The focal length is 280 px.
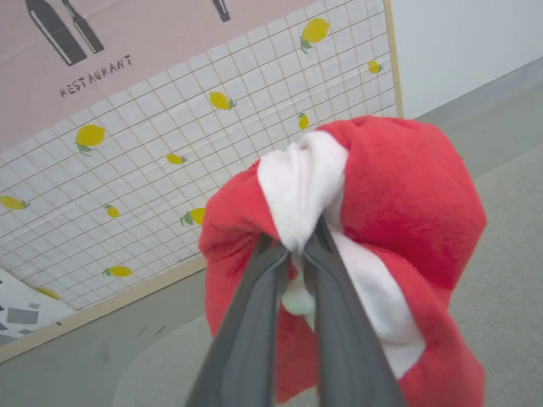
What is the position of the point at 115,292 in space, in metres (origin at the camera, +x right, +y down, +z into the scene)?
(-0.535, 0.305, 0.974)

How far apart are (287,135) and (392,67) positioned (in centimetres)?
34.7

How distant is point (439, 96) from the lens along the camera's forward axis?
1027mm

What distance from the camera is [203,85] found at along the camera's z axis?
653 millimetres

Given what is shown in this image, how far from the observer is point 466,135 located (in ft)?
3.260

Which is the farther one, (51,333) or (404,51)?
(51,333)

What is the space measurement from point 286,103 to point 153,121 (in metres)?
0.337

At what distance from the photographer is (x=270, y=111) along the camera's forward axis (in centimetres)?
72.5

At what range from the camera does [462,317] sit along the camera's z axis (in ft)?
0.906

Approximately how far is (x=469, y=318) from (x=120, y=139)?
75.6 centimetres

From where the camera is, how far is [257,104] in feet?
2.324

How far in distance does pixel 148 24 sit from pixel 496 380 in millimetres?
774

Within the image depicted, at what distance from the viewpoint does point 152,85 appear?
2.060 feet

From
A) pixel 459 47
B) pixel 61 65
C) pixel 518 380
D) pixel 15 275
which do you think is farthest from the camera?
pixel 459 47

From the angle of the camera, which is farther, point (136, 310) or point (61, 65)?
point (136, 310)

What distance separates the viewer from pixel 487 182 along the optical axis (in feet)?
1.303

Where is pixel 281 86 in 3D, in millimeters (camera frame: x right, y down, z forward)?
(25, -301, 694)

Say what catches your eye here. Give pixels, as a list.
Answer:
- shorts (405, 193)
